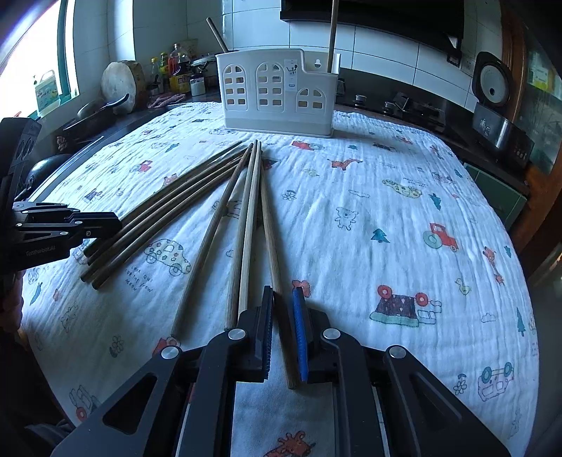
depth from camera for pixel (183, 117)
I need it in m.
Roughly 0.437 m.
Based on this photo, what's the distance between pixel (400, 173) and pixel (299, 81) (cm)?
Roughly 19.0 cm.
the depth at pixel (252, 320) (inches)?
Roughly 3.5 in.
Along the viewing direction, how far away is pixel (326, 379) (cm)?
Roughly 6.4 cm.
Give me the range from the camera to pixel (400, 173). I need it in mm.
Roughly 240 mm.
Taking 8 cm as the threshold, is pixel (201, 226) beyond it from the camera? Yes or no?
Yes.
